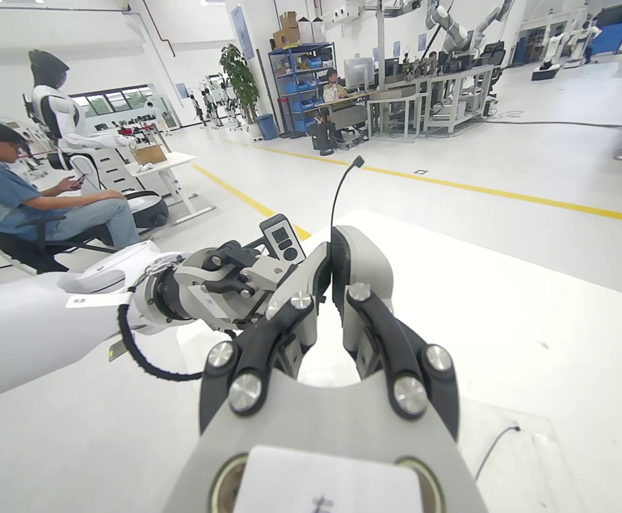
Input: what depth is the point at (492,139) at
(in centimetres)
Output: roughly 299.9 centimetres
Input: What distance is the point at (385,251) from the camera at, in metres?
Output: roughly 0.545 metres
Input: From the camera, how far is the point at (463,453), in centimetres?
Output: roughly 24.7 centimetres
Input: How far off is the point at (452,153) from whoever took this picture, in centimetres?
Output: roughly 283.3 centimetres
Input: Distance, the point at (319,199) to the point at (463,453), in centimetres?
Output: roughly 223.2 centimetres
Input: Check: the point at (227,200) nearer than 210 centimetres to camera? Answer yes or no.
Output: no
